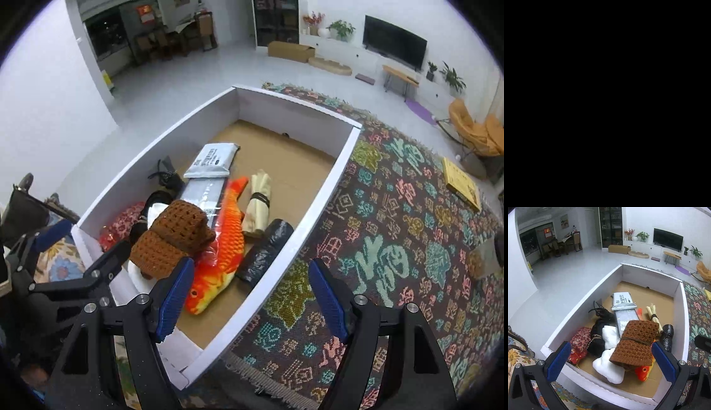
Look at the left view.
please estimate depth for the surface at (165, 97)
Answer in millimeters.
It's 1788 millimeters away.

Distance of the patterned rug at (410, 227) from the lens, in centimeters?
Estimated at 29.5 centimeters.

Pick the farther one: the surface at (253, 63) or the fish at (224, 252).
The surface at (253, 63) is the more distant one.

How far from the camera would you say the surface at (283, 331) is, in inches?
About 9.4 inches.

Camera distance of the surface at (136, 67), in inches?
About 120.2 inches from the camera.

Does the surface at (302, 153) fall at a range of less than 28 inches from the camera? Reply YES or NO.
YES

